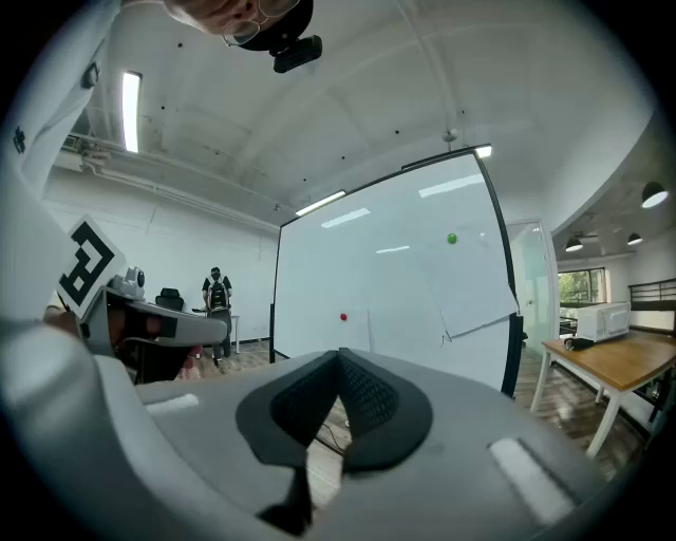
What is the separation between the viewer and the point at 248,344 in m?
3.162

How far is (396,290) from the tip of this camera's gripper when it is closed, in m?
0.480

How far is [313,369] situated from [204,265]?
3.919 meters

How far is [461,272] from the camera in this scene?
413 millimetres

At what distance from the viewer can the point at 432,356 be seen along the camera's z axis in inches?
16.55

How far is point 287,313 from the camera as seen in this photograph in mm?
914

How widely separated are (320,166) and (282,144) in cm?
87.7

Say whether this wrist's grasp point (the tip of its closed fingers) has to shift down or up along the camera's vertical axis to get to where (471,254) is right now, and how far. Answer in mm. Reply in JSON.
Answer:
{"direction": "up", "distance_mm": 96}

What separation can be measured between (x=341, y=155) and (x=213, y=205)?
282.9cm

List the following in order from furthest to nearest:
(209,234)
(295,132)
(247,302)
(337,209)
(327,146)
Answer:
(247,302)
(209,234)
(327,146)
(295,132)
(337,209)

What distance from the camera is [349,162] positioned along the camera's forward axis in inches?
112.56

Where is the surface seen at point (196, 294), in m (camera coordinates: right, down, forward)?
(-2.872, 0.525, 2.605)

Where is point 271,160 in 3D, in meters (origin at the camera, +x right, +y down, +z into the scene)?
(-1.328, -2.168, 2.705)

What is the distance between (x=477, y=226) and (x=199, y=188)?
4.217 metres

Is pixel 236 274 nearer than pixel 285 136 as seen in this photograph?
No

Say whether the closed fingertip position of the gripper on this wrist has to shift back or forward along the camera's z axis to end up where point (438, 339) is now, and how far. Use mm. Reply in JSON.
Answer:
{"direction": "forward", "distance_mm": 314}

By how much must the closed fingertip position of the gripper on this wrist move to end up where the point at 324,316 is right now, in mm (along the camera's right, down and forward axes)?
(-57, 172, 621)

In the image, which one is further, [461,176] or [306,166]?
[306,166]

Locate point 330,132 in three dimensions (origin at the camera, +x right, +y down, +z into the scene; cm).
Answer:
(-14.2, -231.2, 223.7)

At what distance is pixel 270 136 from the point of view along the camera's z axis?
7.237 feet

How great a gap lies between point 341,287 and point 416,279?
1.038ft

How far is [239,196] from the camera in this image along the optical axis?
10.276ft

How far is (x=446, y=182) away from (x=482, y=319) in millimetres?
468

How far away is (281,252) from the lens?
3.486ft

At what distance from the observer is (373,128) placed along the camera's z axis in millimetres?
2135

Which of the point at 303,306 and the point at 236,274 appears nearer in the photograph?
the point at 303,306

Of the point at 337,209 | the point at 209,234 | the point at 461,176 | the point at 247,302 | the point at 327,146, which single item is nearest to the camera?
the point at 461,176
